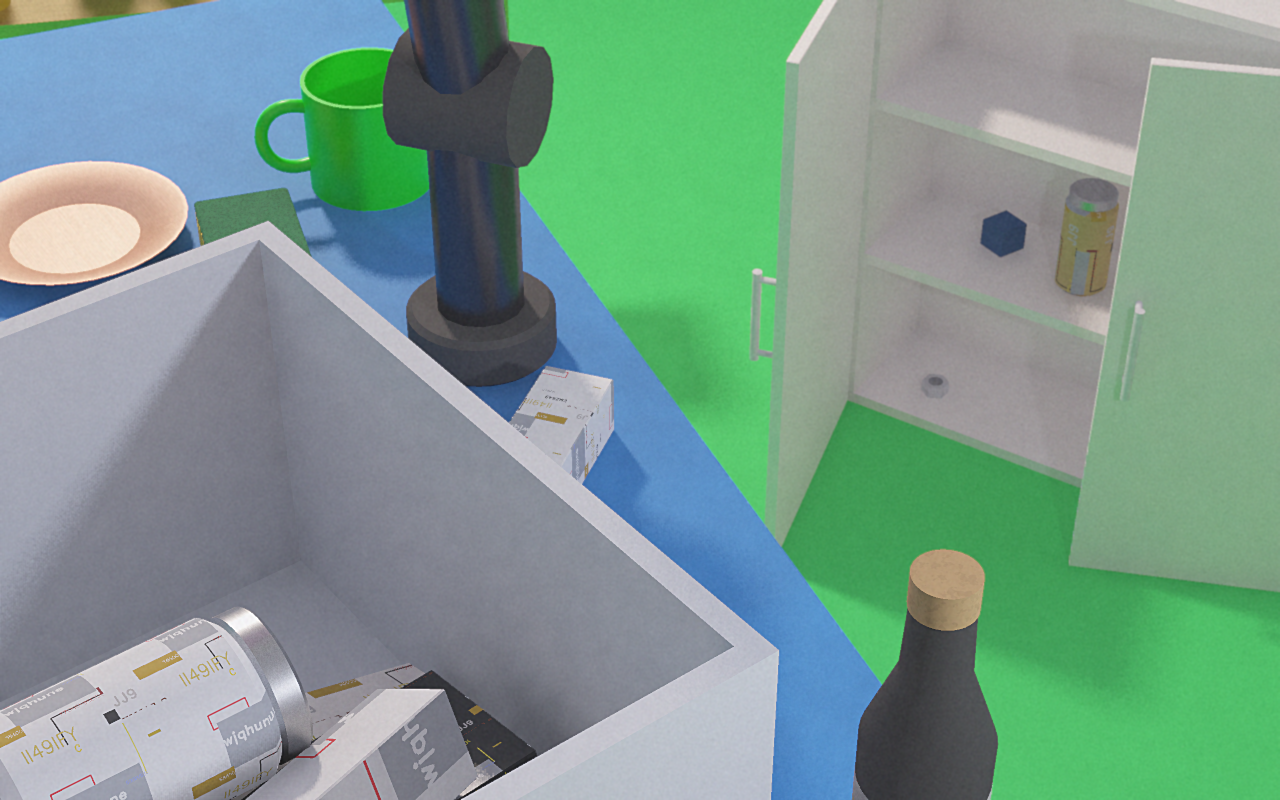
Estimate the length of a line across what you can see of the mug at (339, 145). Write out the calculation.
Physical size ≈ 11.4 cm
Endpoints: (312, 62), (361, 210)
Apparent size = √((361 - 312)² + (210 - 62)²) = 156 px
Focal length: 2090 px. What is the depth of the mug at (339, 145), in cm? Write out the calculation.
Distance from the camera = focal length × physical size / apparent size = 2090 × 11.4 / 156 = 152.7 cm
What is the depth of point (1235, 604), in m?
2.55
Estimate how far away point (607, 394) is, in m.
1.27
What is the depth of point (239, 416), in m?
1.11
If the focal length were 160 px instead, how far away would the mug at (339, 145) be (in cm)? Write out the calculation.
Distance from the camera = focal length × physical size / apparent size = 160 × 11.4 / 156 = 11.7 cm
